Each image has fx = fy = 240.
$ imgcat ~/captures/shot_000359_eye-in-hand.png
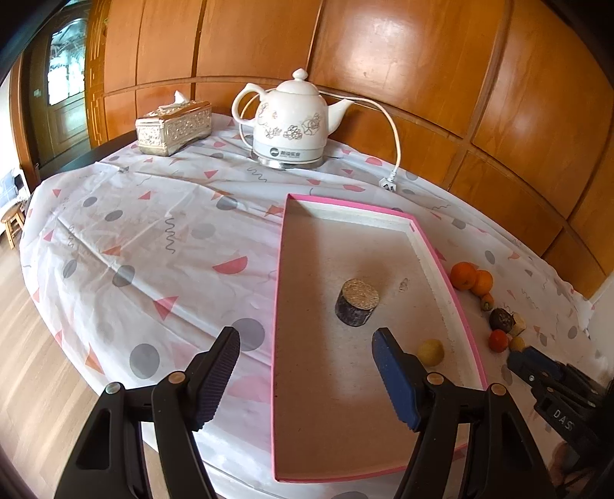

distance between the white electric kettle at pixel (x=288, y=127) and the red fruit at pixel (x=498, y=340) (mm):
457
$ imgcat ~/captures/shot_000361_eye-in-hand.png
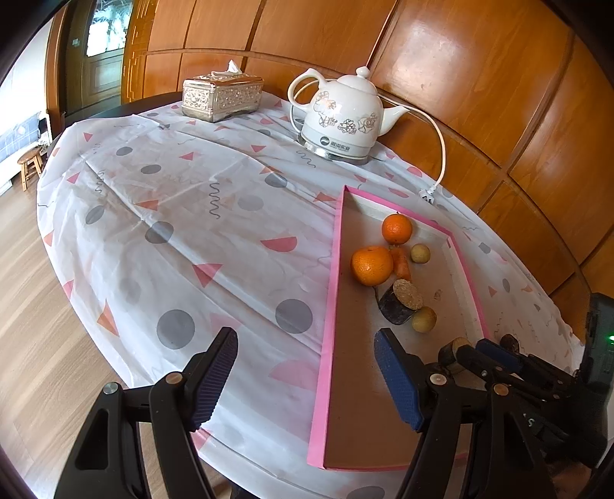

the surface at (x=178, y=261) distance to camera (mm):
184
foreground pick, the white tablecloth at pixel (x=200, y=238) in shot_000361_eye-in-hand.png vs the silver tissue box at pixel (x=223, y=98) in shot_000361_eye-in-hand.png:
white tablecloth
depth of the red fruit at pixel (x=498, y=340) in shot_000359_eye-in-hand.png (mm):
209
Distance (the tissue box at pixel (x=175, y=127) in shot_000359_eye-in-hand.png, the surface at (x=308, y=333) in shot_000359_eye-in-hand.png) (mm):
503
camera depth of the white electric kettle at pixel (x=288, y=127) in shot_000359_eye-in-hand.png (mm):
361
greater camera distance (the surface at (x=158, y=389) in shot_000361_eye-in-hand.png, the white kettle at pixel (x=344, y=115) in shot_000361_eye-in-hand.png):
white kettle at pixel (x=344, y=115) in shot_000361_eye-in-hand.png
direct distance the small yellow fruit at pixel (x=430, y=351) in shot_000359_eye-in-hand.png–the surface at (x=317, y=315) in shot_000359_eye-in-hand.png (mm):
110
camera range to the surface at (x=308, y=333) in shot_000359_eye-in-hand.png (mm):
197
